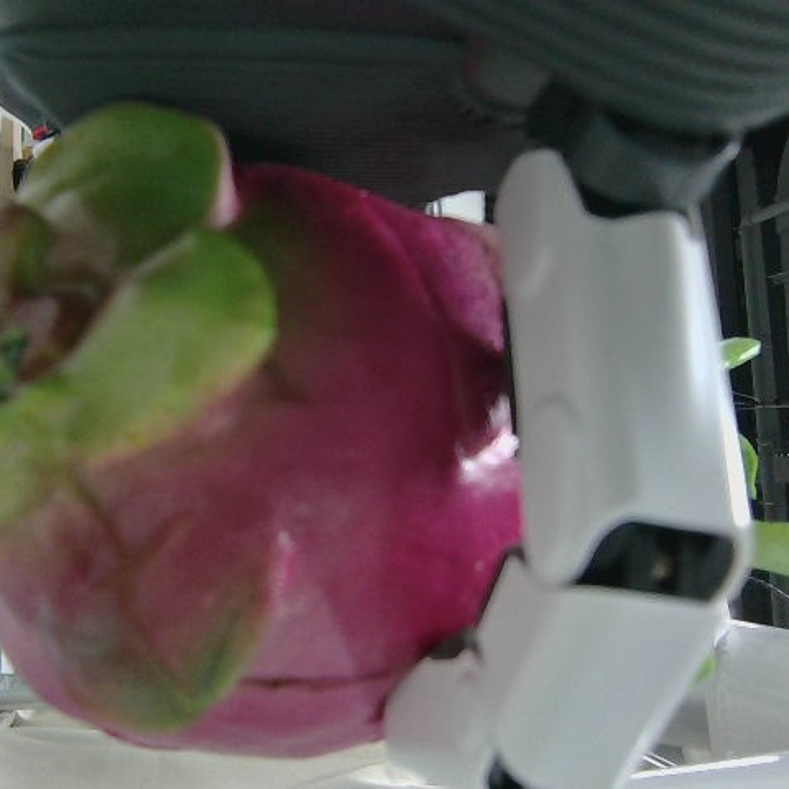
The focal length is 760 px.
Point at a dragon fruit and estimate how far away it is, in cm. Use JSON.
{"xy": [204, 439], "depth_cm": 8.4}
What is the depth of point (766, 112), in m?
0.07
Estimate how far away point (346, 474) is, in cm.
8.6
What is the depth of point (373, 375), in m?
0.09
